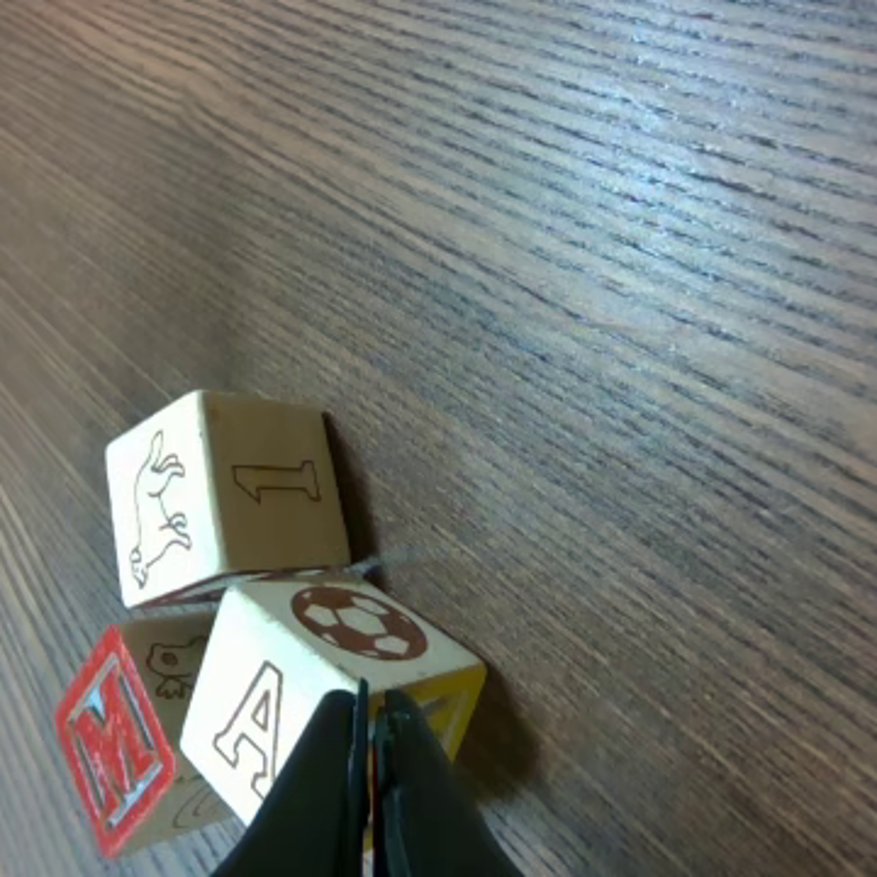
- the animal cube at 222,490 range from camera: 12cm
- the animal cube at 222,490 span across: 4cm
